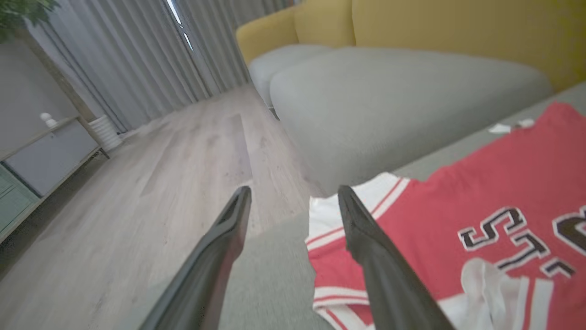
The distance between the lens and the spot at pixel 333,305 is 20.1 centimetres.
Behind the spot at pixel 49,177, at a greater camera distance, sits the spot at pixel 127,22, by 104.6 centimetres.
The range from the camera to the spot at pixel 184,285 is 6.0 centimetres.
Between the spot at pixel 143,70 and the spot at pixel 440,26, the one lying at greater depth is the spot at pixel 143,70.
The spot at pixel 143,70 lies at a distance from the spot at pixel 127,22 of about 55.0 centimetres.
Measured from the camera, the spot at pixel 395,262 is 6.5 centimetres away.
